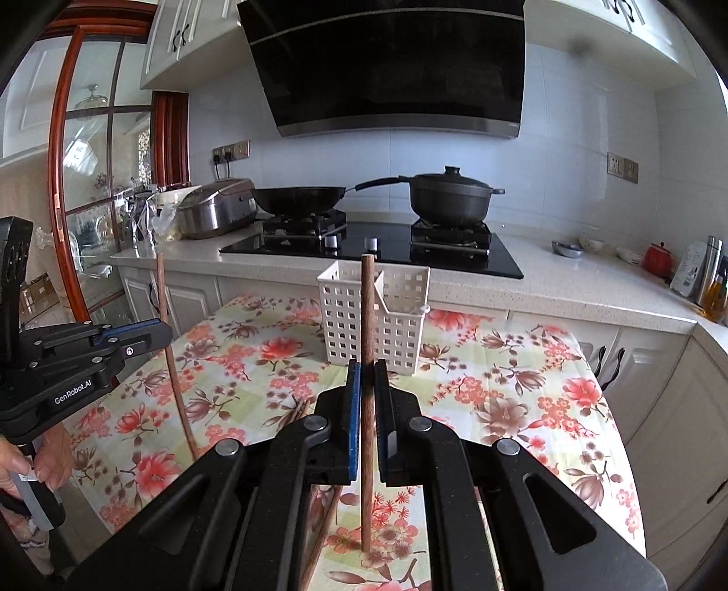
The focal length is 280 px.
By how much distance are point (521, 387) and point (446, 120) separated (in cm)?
84.1

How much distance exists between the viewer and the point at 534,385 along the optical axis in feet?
1.218

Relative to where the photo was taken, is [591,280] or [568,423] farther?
[591,280]

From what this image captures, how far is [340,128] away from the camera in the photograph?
0.896 meters

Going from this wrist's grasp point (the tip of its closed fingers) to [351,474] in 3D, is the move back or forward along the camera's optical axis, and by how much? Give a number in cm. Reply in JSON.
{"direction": "back", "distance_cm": 6.0}

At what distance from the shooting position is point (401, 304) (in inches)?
17.49

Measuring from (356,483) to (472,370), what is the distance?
26.0 cm

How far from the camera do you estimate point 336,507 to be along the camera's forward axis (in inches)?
8.87

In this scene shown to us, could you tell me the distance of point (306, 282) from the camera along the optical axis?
59.2 centimetres

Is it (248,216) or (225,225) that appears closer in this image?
(225,225)

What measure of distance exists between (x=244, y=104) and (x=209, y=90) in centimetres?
32.0

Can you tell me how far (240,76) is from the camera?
3.126ft

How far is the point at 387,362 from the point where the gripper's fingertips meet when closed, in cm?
29.1

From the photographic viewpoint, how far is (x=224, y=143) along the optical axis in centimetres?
114.1

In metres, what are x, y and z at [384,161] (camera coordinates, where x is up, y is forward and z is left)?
(0.538, 0.992, -0.071)

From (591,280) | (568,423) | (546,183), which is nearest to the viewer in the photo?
(568,423)

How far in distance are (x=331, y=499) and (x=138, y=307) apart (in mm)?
1256

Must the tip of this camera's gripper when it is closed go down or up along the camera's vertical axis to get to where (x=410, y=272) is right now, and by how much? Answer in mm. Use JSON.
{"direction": "up", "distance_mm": 79}

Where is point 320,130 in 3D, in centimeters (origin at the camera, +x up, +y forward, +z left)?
(64.6, 91.7, 17.2)

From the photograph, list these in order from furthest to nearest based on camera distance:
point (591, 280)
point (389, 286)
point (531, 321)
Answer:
point (591, 280) → point (531, 321) → point (389, 286)

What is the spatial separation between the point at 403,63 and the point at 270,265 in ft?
2.428

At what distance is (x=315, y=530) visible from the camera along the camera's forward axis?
0.651 feet

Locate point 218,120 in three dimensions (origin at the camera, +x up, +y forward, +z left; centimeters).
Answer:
(93.8, 109.1, 76.6)

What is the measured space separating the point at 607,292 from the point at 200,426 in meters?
0.818

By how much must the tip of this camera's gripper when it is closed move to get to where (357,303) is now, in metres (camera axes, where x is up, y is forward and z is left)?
(0.034, 0.251, 0.013)

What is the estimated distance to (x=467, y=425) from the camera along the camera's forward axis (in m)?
0.320
